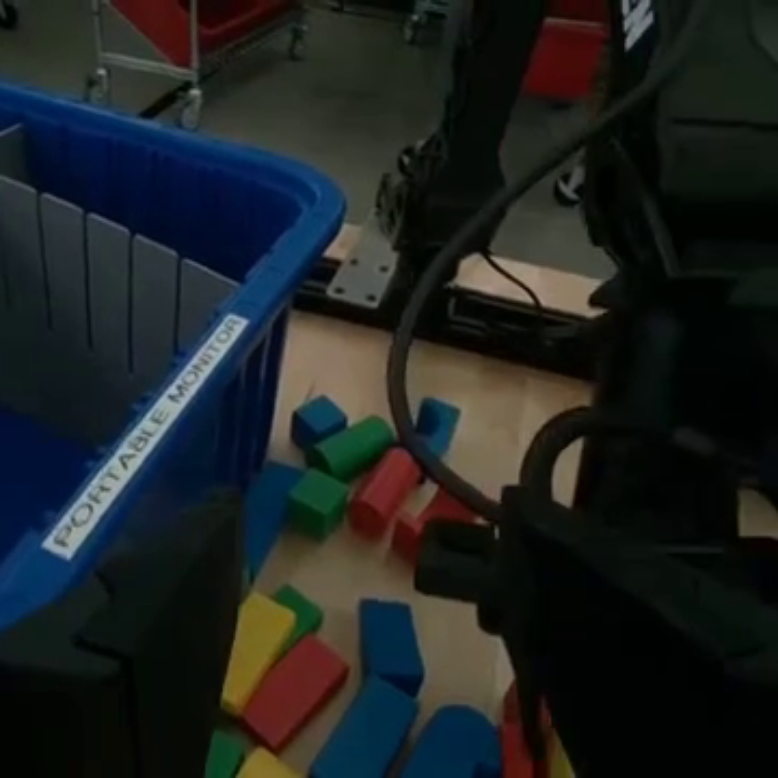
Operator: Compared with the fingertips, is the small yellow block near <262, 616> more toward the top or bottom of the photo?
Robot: Bottom.
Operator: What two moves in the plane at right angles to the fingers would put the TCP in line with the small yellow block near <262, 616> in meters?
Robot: 0.039 m to the left, 0.189 m down.
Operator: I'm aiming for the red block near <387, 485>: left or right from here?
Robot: Right.
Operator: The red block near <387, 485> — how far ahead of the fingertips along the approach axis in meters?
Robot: 0.322 m.
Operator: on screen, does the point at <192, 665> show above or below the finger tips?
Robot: Below.
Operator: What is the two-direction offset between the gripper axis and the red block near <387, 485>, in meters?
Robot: 0.038 m to the right, 0.160 m down.
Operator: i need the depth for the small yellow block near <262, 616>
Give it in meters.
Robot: 0.382 m.
